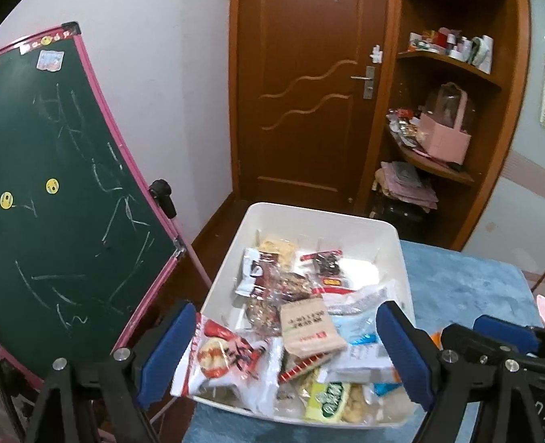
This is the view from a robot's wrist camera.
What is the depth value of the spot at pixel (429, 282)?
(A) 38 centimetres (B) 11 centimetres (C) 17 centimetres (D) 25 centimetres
A
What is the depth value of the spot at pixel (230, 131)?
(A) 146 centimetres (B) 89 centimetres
A
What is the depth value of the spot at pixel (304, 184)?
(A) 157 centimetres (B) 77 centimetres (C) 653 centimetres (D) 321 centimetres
A
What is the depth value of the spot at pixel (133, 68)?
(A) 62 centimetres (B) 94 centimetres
A
